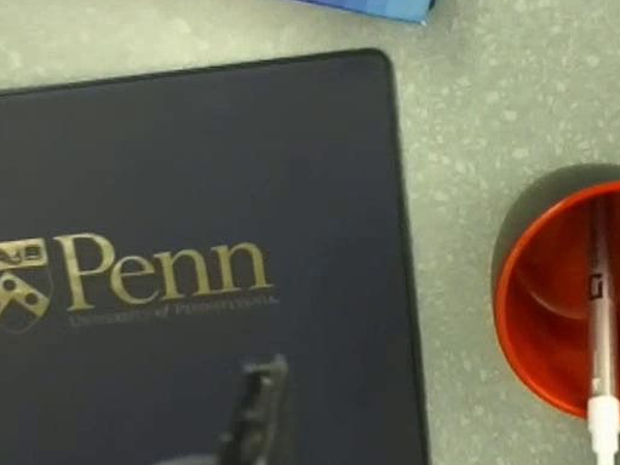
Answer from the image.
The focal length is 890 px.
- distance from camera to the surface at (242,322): 397 millimetres
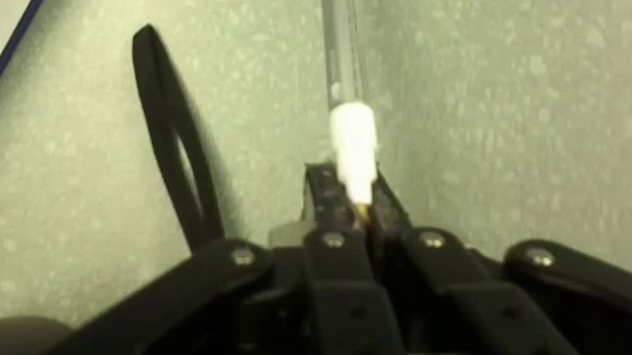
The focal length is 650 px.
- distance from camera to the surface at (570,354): 96 millimetres
